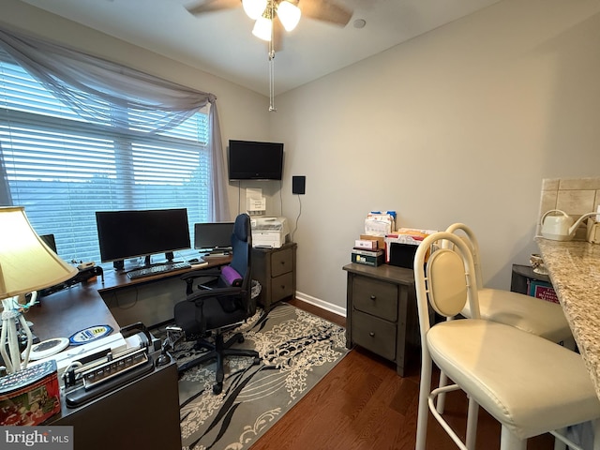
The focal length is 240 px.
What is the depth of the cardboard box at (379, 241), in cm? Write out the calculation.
Edge pixels: (359, 235), (385, 245)
Physical size: about 25.1 cm
Size in the image = sqrt((385 - 359)^2 + (245 - 235)^2) = 28 px
Depth = focal length * physical size / size in the image = 240 * 25.1 / 28 = 215.1 cm
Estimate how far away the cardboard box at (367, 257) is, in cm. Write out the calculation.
Edge pixels: (350, 257), (384, 259)
Physical size: about 28.5 cm
Size in the image = sqrt((384 - 350)^2 + (259 - 257)^2) = 34 px
Depth = focal length * physical size / size in the image = 240 * 28.5 / 34 = 201.2 cm
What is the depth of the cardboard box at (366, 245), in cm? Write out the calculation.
Edge pixels: (354, 244), (378, 245)
Physical size: about 20.3 cm
Size in the image = sqrt((378 - 354)^2 + (245 - 244)^2) = 24 px
Depth = focal length * physical size / size in the image = 240 * 20.3 / 24 = 203.0 cm
